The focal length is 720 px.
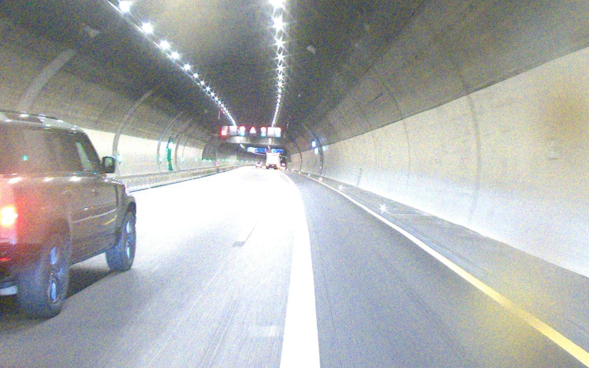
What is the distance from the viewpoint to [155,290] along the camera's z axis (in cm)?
855

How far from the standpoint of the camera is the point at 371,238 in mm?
14053

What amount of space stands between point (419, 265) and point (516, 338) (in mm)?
4220

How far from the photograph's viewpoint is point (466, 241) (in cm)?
1307

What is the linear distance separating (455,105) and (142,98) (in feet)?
124

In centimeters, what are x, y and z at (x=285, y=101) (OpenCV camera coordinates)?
(-87, -784, 7185)

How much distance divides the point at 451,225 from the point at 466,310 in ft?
29.5

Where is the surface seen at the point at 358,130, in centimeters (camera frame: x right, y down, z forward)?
(375, -300, 4226)

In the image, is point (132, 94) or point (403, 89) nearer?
point (403, 89)

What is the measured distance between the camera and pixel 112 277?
29.7ft

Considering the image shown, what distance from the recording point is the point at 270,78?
2272 inches

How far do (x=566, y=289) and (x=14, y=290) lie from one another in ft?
19.1

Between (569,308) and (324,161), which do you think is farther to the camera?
(324,161)

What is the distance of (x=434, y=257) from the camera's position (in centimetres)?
1143

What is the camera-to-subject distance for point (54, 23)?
28731 mm

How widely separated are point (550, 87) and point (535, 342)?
6.27 metres

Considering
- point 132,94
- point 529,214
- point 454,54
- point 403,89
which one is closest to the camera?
point 529,214

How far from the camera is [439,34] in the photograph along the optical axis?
54.2ft

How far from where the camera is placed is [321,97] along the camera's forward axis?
49.6 metres

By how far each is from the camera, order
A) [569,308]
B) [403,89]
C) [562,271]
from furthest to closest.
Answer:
[403,89], [562,271], [569,308]

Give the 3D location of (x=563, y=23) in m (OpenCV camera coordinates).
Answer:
(3.81, -2.17, 10.05)

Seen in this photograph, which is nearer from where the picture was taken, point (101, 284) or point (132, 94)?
point (101, 284)

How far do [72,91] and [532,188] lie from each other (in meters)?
30.1
